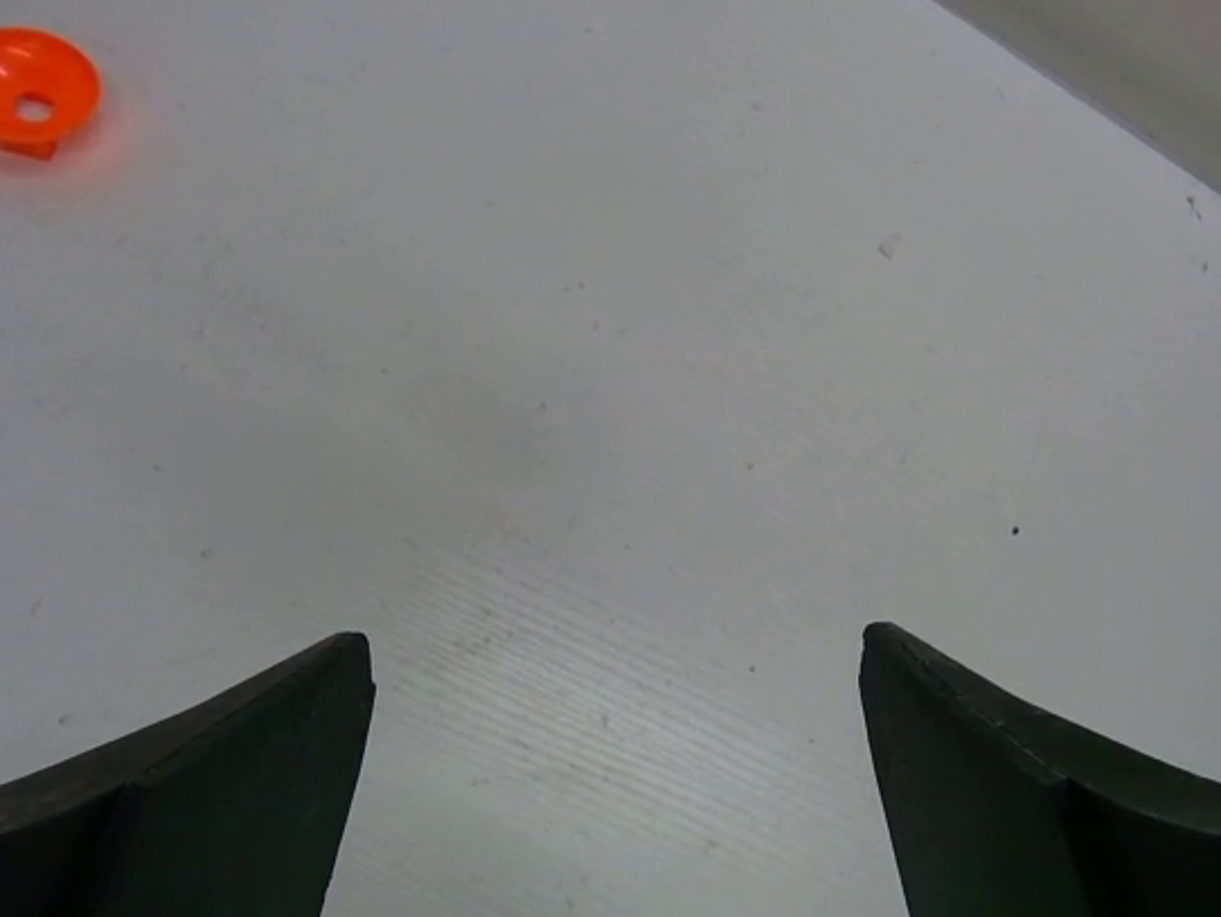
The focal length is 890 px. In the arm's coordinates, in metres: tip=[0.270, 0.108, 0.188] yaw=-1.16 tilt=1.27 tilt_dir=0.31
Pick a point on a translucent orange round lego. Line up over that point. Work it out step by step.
Translucent orange round lego: pixel (14, 84)
Spot straight below the gripper: (489, 768)
Offset right in the image ≈ -0.180 m
Offset up in the image ≈ 0.220 m
Image right, in the arm's axes = (cos(yaw), sin(yaw)) = (cos(-1.16), sin(-1.16)) = (0.399, -0.917)
Image up, in the arm's axes = (-sin(yaw), cos(yaw)) = (0.917, 0.399)
Move = offset right * image right + offset up * image up = -0.180 * (0.399, -0.917) + 0.220 * (0.917, 0.399) = (0.130, 0.253) m
New position = tip + move = (0.270, 0.108) + (0.130, 0.253) = (0.400, 0.361) m
Distance to move = sqrt(0.130^2 + 0.253^2) = 0.284 m
Lined up already (within 0.02 m)? 0.284 >= 0.02, so no
